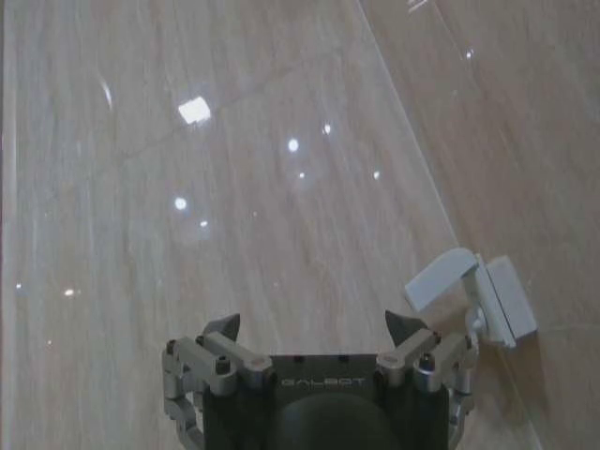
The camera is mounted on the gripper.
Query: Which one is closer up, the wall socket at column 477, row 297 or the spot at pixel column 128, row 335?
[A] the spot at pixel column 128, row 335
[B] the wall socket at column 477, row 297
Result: [B]
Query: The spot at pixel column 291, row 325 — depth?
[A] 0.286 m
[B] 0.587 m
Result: [B]
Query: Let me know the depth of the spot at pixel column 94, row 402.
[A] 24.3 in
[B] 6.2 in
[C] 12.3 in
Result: [A]
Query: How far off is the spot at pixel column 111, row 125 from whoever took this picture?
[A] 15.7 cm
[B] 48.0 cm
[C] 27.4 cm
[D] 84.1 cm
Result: [D]
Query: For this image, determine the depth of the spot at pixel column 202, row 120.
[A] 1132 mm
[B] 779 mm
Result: [B]
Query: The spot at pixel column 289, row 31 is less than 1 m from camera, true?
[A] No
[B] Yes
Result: [B]
